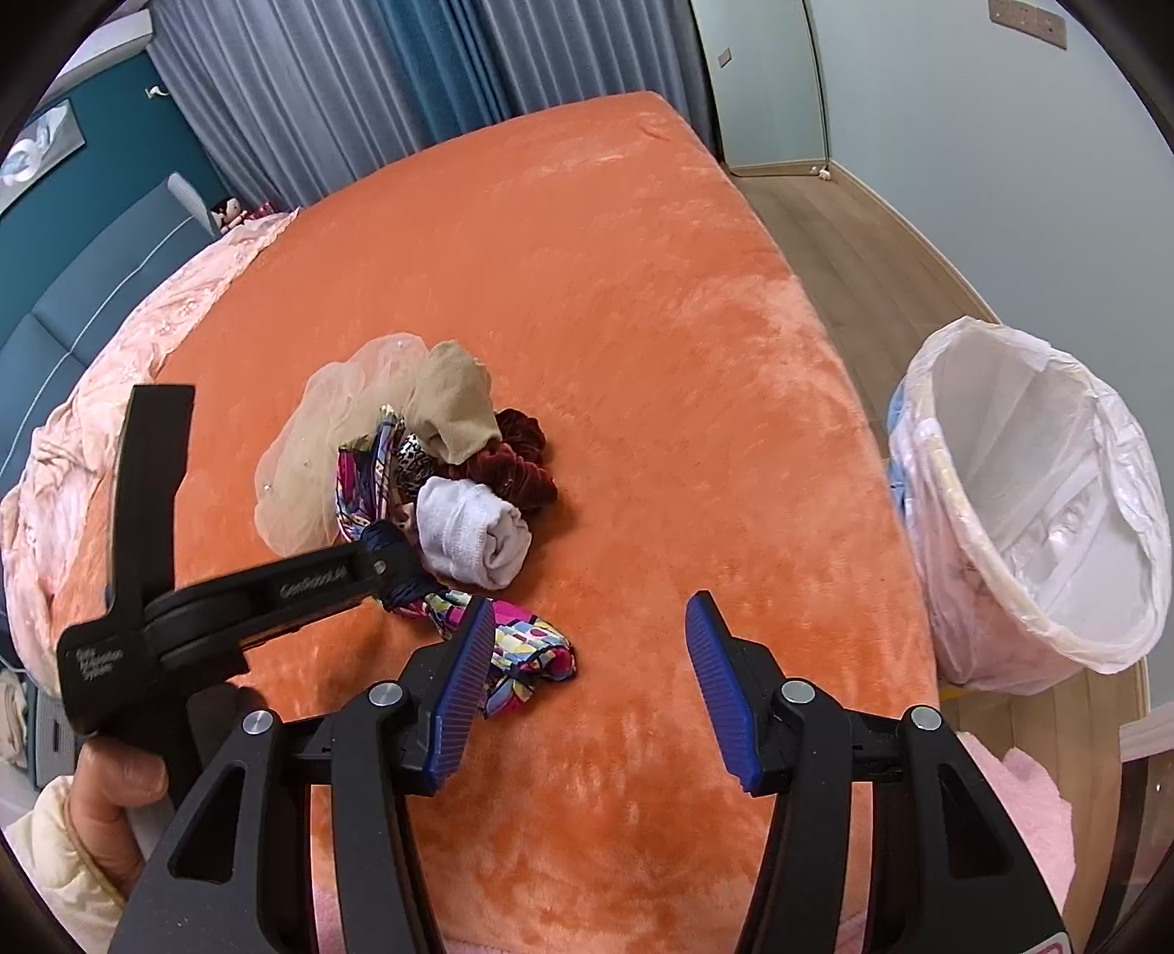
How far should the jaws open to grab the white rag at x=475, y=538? About 6.0cm
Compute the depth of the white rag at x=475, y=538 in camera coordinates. About 20.6cm
